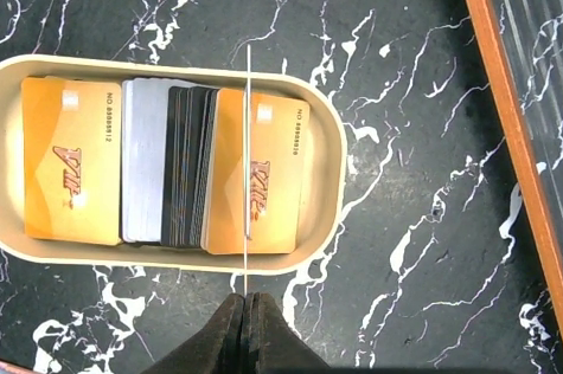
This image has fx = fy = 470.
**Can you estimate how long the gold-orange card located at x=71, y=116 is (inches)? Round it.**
I'd guess 3in.

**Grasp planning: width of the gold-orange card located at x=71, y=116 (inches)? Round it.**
Approximately 2in.

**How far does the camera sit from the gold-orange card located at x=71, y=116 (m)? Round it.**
The camera is 0.24m from the gold-orange card located at x=71, y=116.

